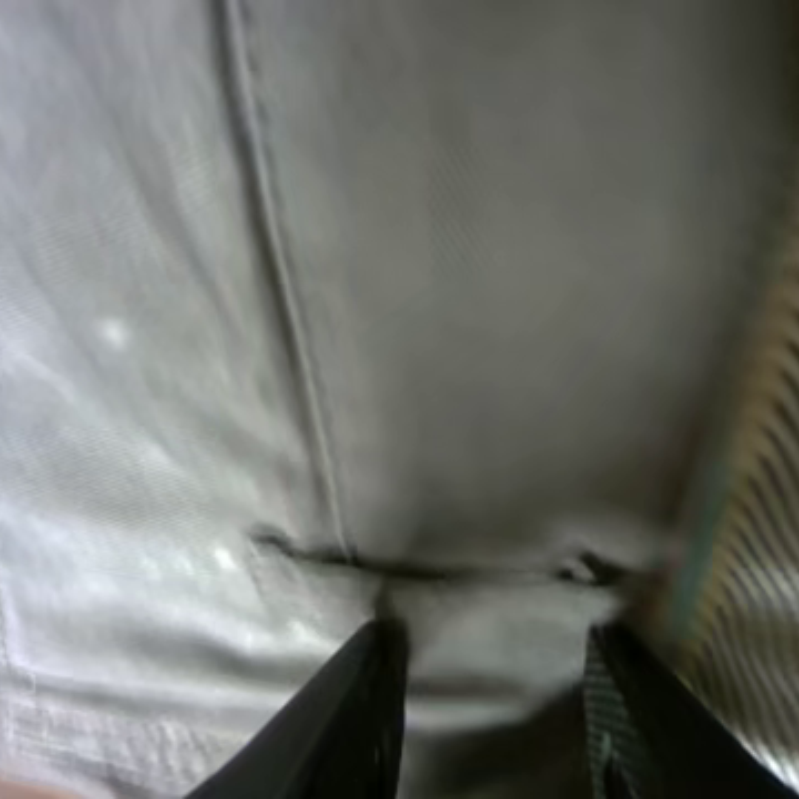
Query: How far are you from the grey cloth at column 269, row 267? Measure from the fingertips. Reply in plain English.
Result: It's 6 centimetres.
